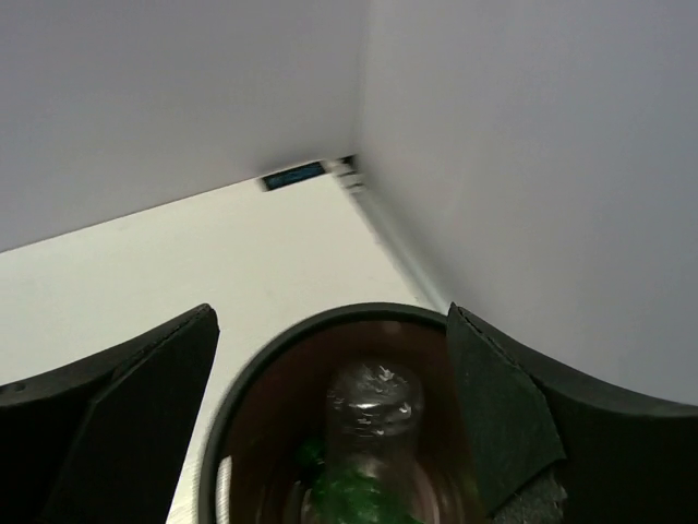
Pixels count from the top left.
Is point (532, 345) less than 100 cm away from where the picture was taken?

Yes.

distance point (459, 52) and point (204, 55)

29.4 cm.

I'm wondering how far point (253, 213) is from point (618, 281).

47.1 cm.

So how far away from us is point (618, 281) in this picture?

35.0 cm.

how far point (492, 22) from point (370, 218)

33.2 cm.

Need depth of point (253, 213) from the camera.

63.3 cm.

depth check: point (370, 218) beyond point (492, 22)?

Yes.

